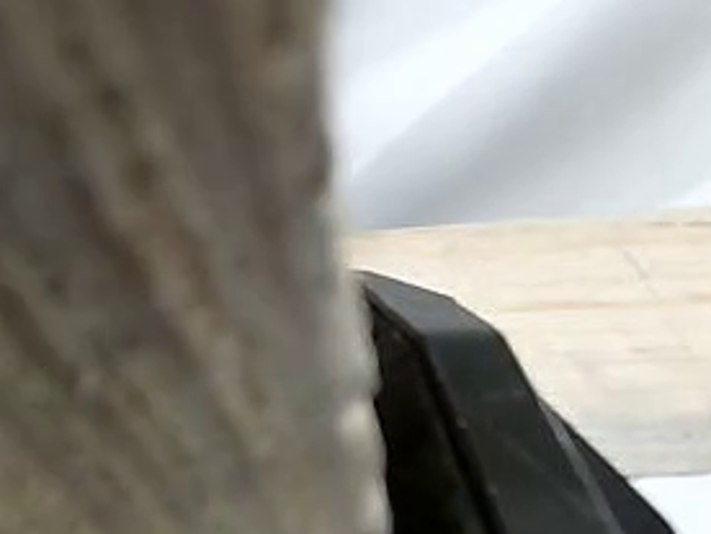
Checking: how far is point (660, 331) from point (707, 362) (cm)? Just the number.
0.7
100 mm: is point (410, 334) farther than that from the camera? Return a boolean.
False
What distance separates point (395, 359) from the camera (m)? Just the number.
0.070
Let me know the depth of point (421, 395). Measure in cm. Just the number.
6.6
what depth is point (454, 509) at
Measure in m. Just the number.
0.060
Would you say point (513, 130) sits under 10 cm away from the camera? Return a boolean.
False
